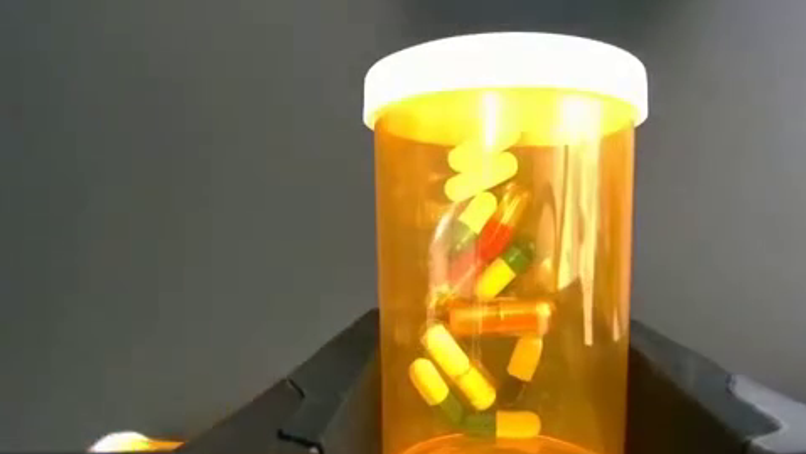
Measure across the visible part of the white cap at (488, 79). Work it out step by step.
Real size ≈ 4.3 cm
Edges: (364, 81), (644, 77)
Apparent size = √((644 − 364)² + (81 − 77)²) = 280 px
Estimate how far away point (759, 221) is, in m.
0.242
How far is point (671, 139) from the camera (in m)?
0.256
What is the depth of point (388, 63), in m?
0.083
